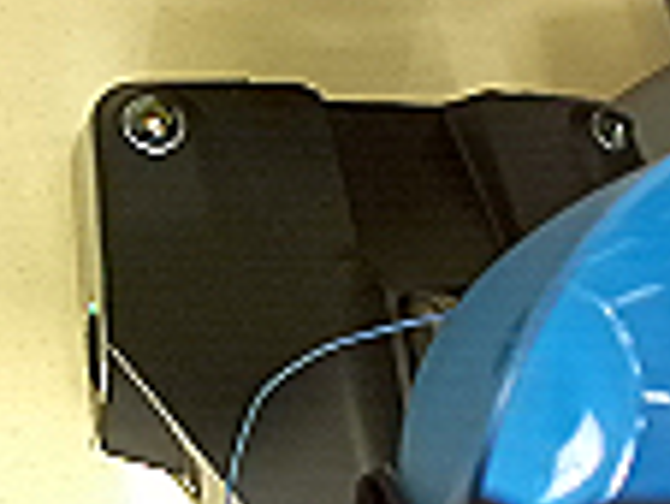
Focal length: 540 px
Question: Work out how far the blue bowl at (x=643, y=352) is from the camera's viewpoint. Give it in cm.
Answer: 17.8

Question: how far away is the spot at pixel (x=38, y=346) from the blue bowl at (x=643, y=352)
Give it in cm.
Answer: 68.2

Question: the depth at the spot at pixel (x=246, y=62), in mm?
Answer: 877

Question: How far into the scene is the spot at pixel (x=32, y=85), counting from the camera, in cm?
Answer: 74.7

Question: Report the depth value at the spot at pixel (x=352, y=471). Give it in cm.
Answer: 41.1

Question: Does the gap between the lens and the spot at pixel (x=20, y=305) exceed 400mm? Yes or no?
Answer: yes

